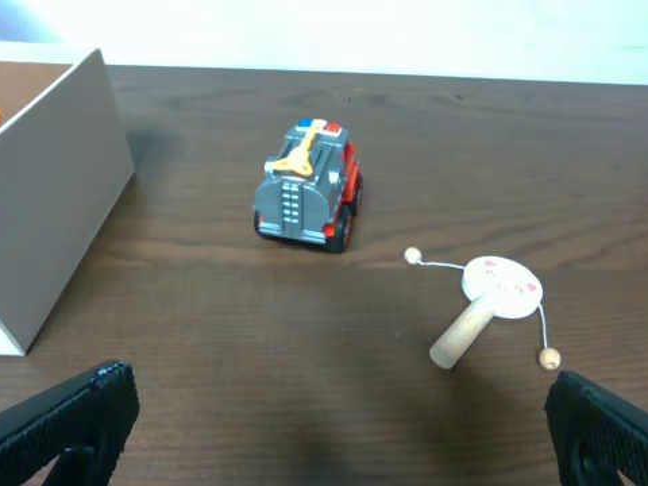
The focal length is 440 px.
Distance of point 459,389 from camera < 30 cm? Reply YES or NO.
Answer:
YES
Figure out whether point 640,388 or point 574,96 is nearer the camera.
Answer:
point 640,388
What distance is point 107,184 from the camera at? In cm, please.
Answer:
roughly 32.3 cm
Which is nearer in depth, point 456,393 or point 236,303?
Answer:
point 456,393
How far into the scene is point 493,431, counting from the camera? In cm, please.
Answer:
roughly 21.2 cm
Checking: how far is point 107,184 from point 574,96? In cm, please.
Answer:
roughly 52.8 cm
